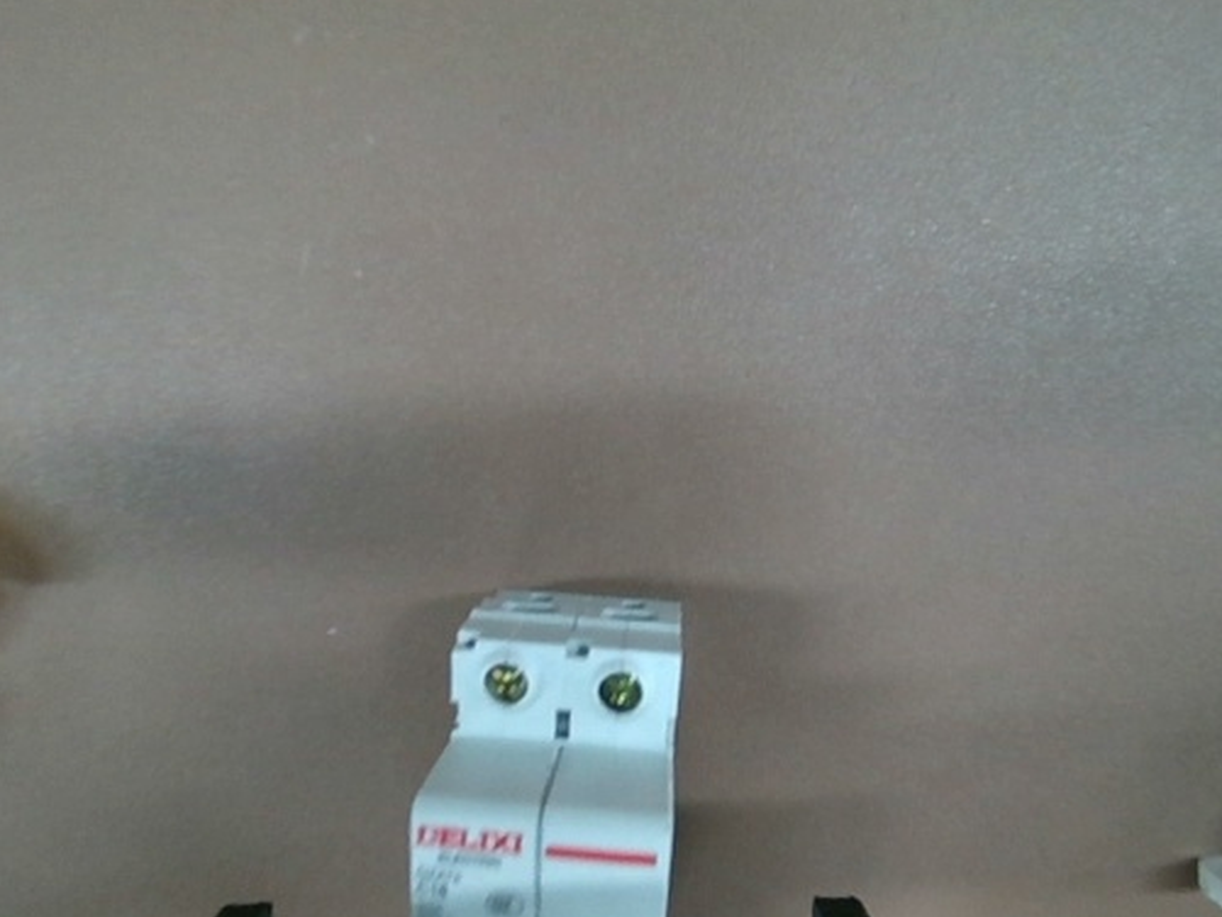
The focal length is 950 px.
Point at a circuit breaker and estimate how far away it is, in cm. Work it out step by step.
Position in the image: (547, 915)
Endpoints: (408, 842), (673, 865)
Size in pixels = sqrt((673 - 408)^2 + (865 - 842)^2) = 266 px
Real size: about 3.6 cm
Distance from the camera = focal length * real size / size in pixels = 950 * 3.6 / 266 = 12.9 cm
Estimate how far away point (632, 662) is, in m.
0.145
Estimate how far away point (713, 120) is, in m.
0.166
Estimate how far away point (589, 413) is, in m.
0.179
